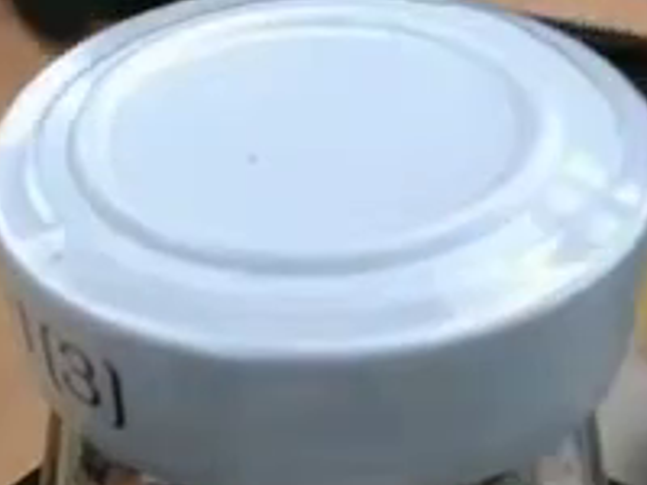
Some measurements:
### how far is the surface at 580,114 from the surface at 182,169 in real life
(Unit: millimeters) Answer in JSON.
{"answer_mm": 27}

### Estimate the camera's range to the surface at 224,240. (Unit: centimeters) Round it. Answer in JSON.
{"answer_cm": 6}

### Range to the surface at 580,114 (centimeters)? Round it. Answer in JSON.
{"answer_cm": 7}

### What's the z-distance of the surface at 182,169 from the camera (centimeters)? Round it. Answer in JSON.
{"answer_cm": 7}

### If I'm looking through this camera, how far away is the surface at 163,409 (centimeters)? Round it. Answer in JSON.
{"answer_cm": 6}

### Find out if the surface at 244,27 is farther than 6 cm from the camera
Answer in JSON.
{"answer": true}

